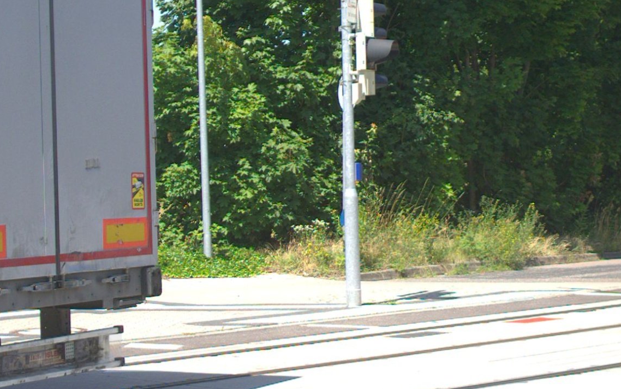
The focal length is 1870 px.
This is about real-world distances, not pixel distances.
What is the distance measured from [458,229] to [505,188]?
11.0ft

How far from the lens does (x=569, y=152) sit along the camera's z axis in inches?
1286

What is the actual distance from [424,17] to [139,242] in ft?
62.3

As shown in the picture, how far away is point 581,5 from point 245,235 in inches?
292

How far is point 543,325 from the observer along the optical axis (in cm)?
1860

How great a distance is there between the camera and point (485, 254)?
29247mm

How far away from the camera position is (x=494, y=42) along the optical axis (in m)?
31.2

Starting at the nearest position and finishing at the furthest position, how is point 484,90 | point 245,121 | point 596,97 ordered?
point 245,121 → point 484,90 → point 596,97

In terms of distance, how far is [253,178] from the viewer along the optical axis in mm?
28291

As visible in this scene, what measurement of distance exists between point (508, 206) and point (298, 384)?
15.9 meters

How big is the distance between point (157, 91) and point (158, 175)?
54 centimetres

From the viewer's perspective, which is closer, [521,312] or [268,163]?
[521,312]

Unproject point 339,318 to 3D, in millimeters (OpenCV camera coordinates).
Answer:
(300, 1280, 19488)

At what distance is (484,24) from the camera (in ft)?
98.2

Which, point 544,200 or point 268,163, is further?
point 544,200

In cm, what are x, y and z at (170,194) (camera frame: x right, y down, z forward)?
(-91, 0, 1216)

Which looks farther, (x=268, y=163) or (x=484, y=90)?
(x=484, y=90)

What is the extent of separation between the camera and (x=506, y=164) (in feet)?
103

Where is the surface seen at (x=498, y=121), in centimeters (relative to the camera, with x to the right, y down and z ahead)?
(317, -123, 3167)

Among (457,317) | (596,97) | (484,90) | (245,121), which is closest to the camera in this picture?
(457,317)

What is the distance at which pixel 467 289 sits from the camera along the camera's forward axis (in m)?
23.1

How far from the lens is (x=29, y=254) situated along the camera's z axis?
10.9 m

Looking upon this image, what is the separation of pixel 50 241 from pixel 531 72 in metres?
20.3
